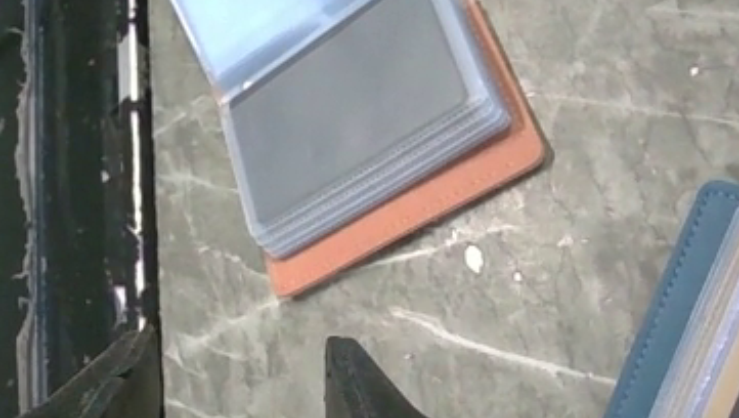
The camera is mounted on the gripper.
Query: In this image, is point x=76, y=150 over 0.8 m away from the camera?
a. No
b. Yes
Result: a
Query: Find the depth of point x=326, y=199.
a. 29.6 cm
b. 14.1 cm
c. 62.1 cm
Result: a
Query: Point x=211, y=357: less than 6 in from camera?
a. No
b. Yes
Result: a
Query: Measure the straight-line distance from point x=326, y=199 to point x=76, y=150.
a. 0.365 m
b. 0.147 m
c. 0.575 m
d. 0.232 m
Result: b
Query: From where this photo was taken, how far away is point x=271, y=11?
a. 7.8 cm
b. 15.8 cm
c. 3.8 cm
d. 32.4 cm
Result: d
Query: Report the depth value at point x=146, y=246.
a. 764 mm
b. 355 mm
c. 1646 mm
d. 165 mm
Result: b
